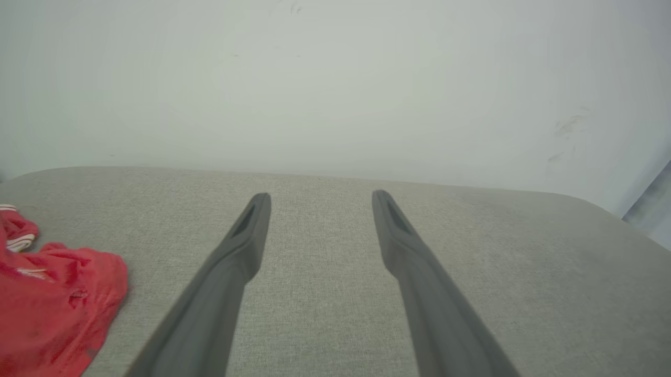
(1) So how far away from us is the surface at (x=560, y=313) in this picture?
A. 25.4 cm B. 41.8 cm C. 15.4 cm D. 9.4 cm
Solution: A
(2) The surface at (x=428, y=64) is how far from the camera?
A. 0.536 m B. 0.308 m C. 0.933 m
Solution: A
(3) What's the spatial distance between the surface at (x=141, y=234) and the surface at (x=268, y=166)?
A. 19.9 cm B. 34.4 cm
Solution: B
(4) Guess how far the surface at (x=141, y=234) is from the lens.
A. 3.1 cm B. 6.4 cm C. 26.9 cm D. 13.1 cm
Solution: C
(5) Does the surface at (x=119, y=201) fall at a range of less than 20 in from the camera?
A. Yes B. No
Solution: A
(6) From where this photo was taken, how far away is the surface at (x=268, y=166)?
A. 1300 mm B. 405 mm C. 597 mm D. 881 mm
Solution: C
